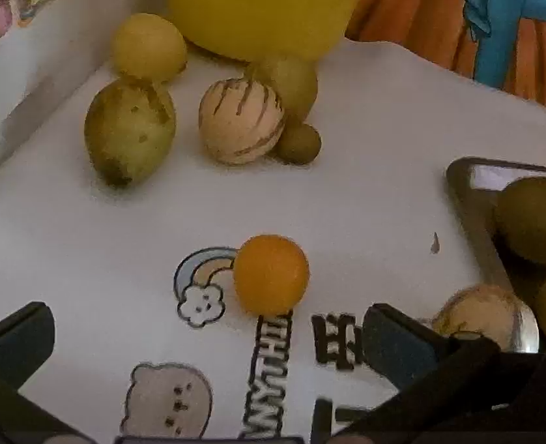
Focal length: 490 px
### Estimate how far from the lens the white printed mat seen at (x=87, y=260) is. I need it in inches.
8.3

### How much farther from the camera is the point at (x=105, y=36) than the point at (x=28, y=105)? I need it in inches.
3.5

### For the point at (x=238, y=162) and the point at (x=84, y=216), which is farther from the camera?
point at (x=238, y=162)

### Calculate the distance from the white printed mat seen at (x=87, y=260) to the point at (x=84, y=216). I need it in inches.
1.2

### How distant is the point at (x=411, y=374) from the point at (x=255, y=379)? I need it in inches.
3.4

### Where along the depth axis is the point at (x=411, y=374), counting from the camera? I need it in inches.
4.5

